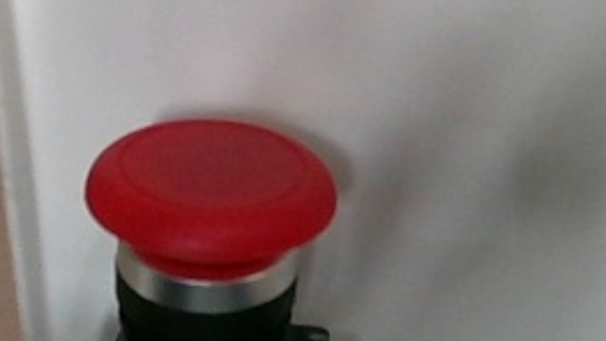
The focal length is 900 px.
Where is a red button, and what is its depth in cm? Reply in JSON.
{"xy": [210, 196], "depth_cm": 13.1}
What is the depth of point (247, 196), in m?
0.13
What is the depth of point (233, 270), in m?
0.13
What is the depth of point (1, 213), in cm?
33.9
